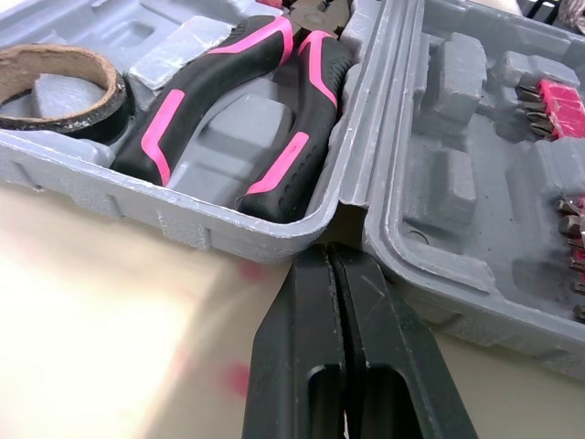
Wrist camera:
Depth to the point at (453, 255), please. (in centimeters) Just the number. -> 8.4
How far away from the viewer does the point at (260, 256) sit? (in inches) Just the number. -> 3.5
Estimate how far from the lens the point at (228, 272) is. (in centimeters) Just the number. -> 9.2
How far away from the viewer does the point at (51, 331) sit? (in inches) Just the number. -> 3.1
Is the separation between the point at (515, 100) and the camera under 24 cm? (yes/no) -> Yes.
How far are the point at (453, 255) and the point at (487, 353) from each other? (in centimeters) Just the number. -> 2.9
